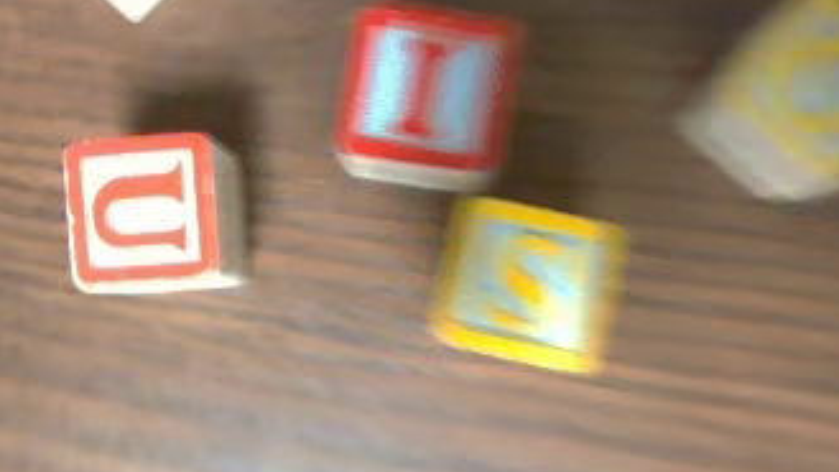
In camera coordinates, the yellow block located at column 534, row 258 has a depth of 16.5 cm.
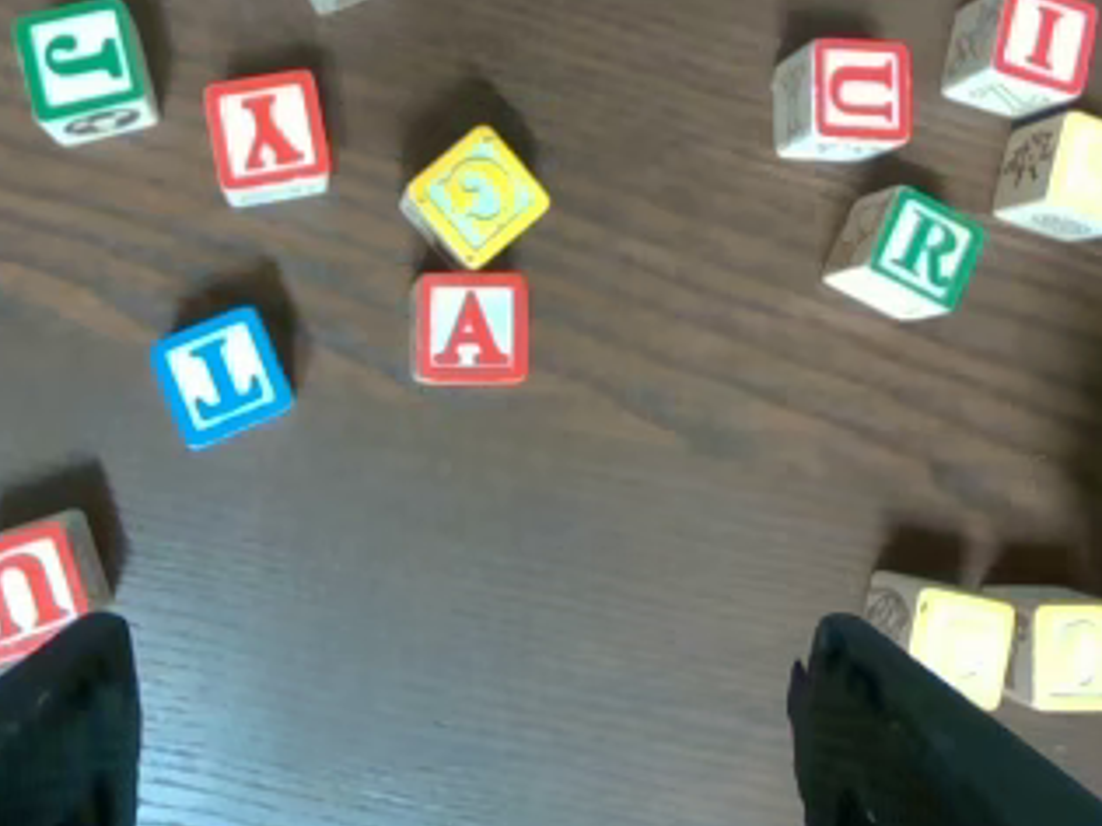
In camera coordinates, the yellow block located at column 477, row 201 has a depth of 31.6 cm.
